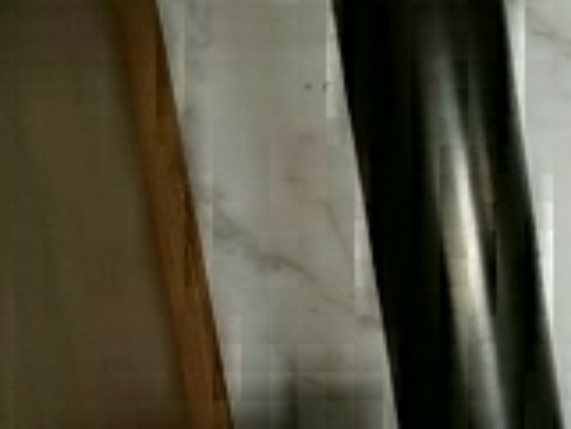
Prompt: Where along the depth axis is the surface at x=260, y=271, counting from the camera?
Response: 0.223 m

Prompt: need distance the surface at x=253, y=125 to the surface at x=260, y=271
Response: 0.030 m

Prompt: Is the surface at x=122, y=26 nearer to the camera than the surface at x=423, y=296, or the other way round?
Response: The surface at x=423, y=296

